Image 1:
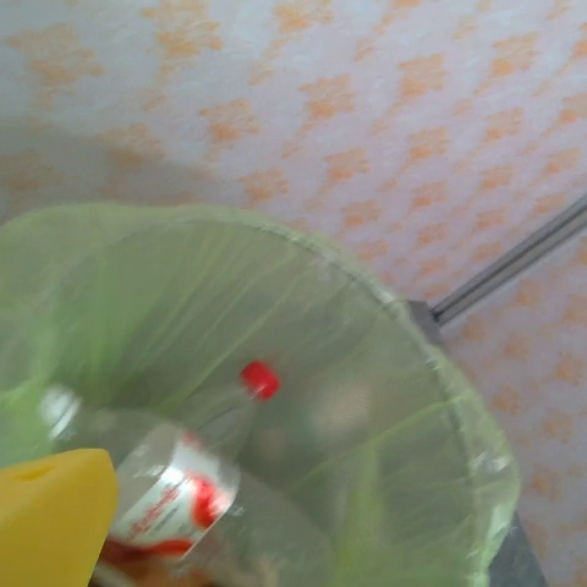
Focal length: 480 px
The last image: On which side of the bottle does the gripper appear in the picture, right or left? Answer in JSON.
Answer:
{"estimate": "right"}
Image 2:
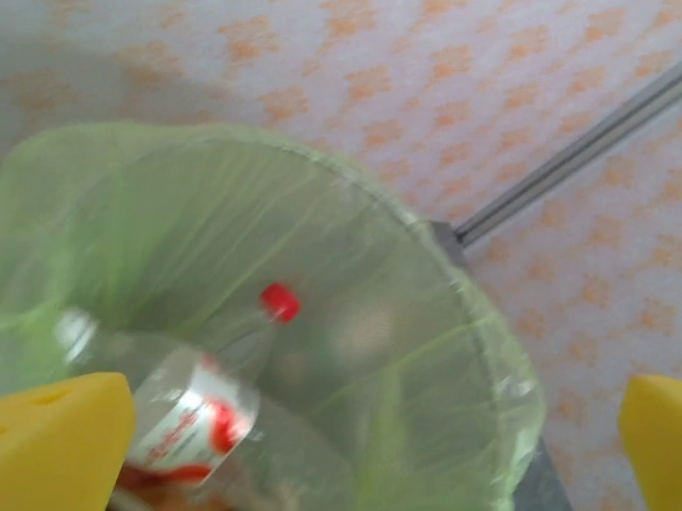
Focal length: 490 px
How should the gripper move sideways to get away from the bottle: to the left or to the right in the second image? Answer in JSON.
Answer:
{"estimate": "right"}
